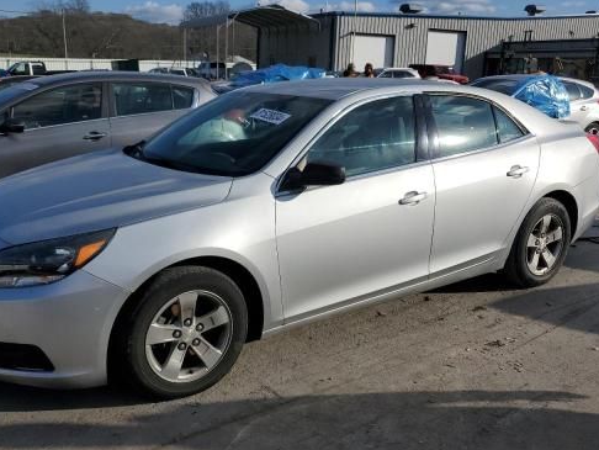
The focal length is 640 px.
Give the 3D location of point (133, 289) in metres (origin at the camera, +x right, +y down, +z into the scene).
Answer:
(-0.76, 0.29, 2.89)

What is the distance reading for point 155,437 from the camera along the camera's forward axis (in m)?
2.88

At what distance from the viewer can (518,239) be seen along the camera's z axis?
466 cm

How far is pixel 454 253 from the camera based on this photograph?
13.7ft

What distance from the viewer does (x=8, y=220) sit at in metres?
3.07

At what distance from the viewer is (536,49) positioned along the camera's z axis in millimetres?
37378

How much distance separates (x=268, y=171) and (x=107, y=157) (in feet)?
4.28

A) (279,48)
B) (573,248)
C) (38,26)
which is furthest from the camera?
(38,26)

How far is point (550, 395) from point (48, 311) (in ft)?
8.38

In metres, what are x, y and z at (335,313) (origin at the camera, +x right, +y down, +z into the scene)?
(0.21, 0.51, 3.69)

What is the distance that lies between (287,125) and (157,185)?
872 millimetres

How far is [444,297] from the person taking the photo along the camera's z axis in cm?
475

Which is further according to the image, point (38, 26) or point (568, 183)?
point (38, 26)

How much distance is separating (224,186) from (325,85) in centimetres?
135

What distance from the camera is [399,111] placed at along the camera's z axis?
4.04 metres

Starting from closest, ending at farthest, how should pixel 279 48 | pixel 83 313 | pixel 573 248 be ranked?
pixel 83 313
pixel 573 248
pixel 279 48

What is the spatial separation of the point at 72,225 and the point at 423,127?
7.40ft

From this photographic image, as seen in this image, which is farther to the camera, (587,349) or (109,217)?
(587,349)

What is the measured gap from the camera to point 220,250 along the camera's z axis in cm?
310

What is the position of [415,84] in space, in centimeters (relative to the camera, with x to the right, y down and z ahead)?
(77, -93, 426)

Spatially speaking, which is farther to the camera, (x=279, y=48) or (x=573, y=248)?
(x=279, y=48)

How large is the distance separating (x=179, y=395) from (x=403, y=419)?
1114 millimetres

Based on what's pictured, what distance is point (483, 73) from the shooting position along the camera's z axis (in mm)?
44472
